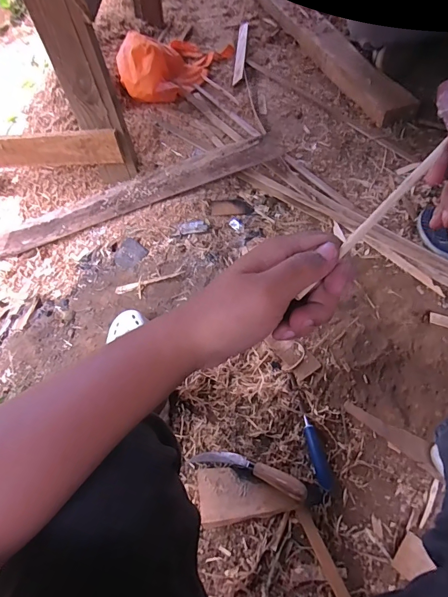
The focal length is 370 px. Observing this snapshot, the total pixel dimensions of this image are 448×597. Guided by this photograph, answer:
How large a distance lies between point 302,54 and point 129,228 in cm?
110.9

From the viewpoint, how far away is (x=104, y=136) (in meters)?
1.051

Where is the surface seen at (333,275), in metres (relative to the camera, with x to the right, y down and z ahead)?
(0.074, -0.016, 0.255)

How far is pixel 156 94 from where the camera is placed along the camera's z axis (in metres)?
1.334

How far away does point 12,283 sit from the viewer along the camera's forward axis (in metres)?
1.235

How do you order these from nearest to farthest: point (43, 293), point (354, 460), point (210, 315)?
point (210, 315), point (354, 460), point (43, 293)

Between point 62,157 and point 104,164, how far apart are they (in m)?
0.133

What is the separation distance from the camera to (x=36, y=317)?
1029mm

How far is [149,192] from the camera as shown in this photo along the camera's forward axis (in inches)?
44.19

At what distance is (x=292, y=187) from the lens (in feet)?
3.458

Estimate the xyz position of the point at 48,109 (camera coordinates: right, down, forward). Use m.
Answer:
(-0.584, -0.629, 1.245)

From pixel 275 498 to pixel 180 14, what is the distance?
217.3 cm

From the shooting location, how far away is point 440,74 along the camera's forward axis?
144.1 cm

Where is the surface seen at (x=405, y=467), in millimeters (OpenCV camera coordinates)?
(321, 298, 662)

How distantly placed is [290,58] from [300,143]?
1.990 ft

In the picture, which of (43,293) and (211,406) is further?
(43,293)

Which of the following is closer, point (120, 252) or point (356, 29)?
point (120, 252)

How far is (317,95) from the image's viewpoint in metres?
1.345

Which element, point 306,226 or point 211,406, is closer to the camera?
point 211,406

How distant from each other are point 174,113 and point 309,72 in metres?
0.578

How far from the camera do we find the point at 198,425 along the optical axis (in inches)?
28.30

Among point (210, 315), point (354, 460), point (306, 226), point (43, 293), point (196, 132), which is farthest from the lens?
point (196, 132)

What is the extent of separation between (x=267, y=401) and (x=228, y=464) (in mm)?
138
